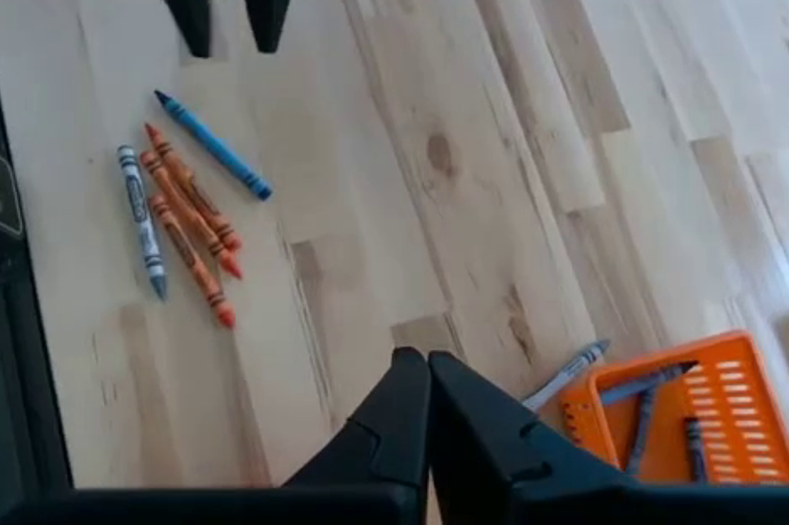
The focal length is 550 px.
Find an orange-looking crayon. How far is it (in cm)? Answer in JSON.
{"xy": [158, 202], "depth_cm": 30.9}
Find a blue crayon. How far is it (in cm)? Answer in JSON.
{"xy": [219, 150], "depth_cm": 32.6}
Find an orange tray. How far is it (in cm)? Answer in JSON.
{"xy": [719, 394], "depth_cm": 33.4}
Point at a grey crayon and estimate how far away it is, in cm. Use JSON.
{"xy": [128, 160], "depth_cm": 31.0}
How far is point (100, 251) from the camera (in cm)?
30.4
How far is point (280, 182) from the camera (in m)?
0.335
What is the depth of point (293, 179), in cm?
33.7
